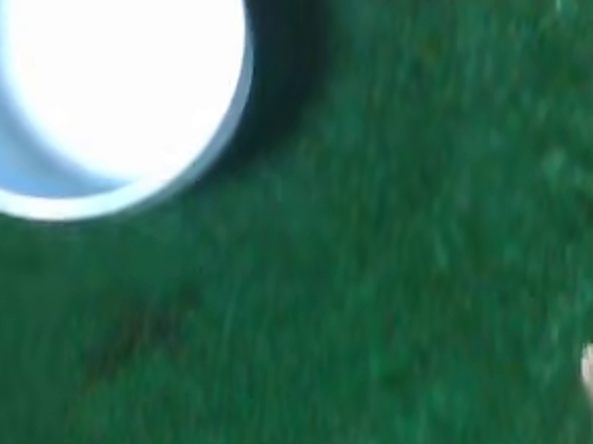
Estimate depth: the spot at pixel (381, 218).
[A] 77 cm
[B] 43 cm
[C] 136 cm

B

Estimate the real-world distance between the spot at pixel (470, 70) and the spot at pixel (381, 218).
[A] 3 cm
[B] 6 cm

B

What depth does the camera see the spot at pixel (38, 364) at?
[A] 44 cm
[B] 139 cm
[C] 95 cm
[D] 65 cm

A

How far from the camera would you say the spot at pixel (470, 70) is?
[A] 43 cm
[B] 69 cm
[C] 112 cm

A

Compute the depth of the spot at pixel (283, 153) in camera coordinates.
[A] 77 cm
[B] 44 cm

B

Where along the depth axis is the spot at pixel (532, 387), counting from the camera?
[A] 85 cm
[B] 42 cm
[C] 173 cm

B

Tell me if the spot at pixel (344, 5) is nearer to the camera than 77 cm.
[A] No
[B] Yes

B

